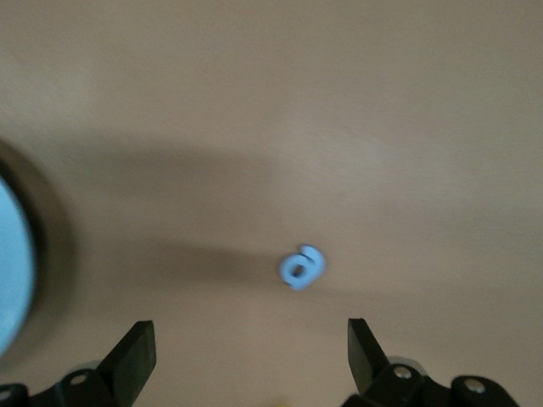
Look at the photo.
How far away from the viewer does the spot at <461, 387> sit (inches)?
Approximately 3.7 in.
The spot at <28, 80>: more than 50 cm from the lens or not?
Nope.
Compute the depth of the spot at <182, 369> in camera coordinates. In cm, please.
25.8 cm, roughly.
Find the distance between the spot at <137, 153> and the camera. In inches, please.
Close to 9.3 in.
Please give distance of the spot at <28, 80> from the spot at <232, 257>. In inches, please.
approx 7.4 in
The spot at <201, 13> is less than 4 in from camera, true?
Nope.
